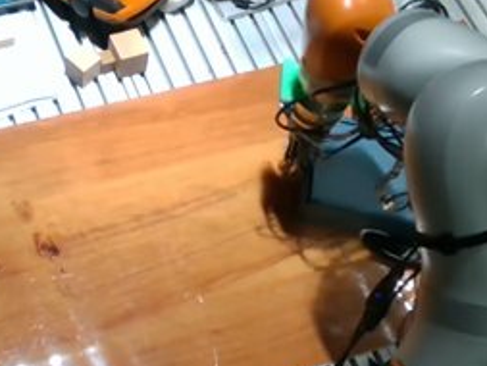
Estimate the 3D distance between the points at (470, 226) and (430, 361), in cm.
15.9
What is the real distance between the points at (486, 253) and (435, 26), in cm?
29.7
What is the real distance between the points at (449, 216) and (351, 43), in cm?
39.3
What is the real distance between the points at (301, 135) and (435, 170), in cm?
58.1
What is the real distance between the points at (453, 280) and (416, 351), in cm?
9.4
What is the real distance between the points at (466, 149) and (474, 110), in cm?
3.7
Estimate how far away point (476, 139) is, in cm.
84.7
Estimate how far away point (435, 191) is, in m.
0.883
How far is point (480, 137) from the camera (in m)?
0.846
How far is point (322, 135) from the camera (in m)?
1.434
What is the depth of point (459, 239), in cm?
89.4
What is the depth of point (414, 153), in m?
0.890
